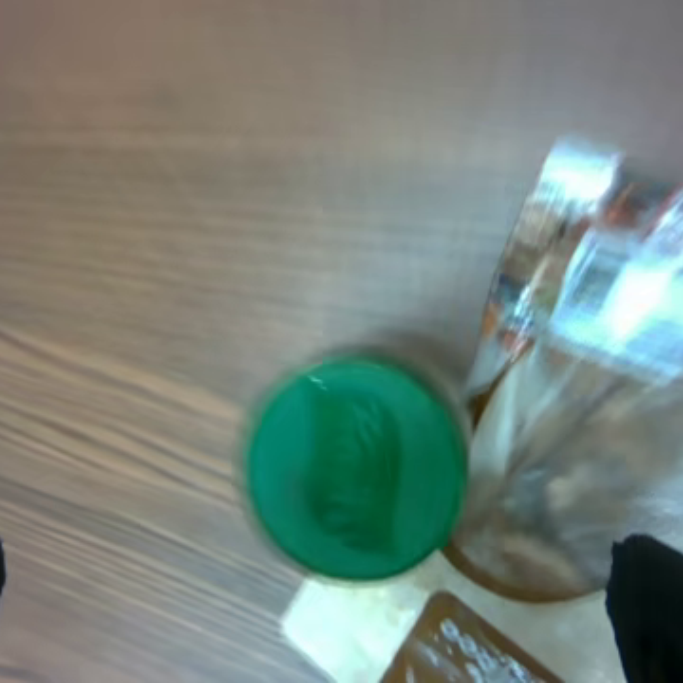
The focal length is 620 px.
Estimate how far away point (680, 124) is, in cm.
22.1
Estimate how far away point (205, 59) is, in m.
0.261
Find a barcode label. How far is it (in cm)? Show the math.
Position in the image: (636, 312)
Opposite edges: (613, 367), (658, 256)
Size in pixels = √((658 - 613)² + (367 - 256)²) = 120 px
True size ≈ 4.0 cm
Depth = focal length · true size / size in pixels = 620 · 4.0 / 120 = 20.7 cm
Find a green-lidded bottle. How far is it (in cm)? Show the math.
Position in the image: (357, 435)
Opposite edges: (355, 355), (355, 579)
Size in pixels = 579 - 355 = 224 px
True size ≈ 6.3 cm
Depth = focal length · true size / size in pixels = 620 · 6.3 / 224 = 17.4 cm
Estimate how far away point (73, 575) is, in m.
0.289
